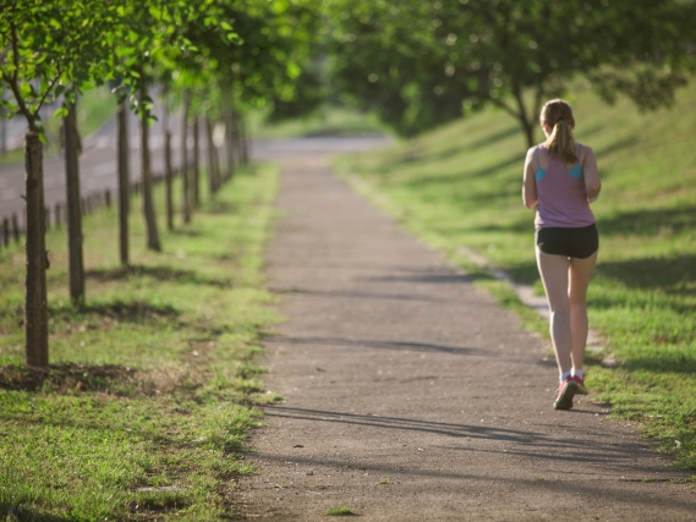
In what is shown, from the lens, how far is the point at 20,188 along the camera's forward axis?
61.2 meters

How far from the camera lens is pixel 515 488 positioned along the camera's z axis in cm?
975

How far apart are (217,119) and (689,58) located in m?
31.9

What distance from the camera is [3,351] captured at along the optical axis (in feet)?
53.1

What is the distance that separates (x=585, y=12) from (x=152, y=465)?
72.8 ft

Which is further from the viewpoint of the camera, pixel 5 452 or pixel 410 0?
pixel 410 0

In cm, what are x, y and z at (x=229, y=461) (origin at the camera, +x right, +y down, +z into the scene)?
(-64, 108, 1069)

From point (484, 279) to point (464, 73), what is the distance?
11315 mm

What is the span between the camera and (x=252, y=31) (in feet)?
85.5

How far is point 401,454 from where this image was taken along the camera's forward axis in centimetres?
1108

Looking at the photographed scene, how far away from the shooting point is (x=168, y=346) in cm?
1708

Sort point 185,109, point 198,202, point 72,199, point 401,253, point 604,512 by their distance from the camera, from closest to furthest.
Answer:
1. point 604,512
2. point 72,199
3. point 401,253
4. point 185,109
5. point 198,202

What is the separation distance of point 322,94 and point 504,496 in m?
70.0

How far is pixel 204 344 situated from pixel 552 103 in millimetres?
5608

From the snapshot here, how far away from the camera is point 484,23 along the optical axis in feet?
106

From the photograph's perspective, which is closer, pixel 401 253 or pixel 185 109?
pixel 401 253

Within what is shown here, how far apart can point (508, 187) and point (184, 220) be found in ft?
55.3

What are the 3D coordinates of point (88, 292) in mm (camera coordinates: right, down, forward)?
(-2944, 361, 22635)

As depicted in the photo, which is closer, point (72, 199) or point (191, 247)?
point (72, 199)

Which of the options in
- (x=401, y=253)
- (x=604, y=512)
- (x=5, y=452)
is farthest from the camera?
(x=401, y=253)

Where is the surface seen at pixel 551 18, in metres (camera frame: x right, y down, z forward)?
(3.24, -3.86, 31.71)

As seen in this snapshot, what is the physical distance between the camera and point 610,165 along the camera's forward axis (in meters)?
49.0

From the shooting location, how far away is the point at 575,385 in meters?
12.8
